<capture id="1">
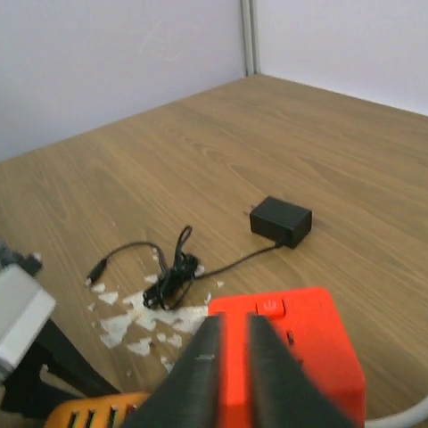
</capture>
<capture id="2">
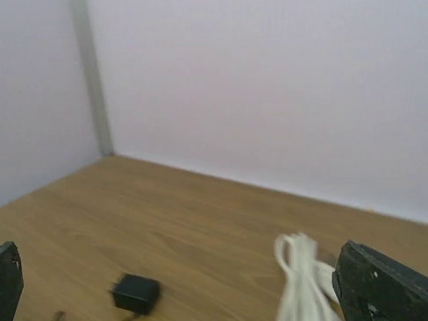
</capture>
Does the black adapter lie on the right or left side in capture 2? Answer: Left.
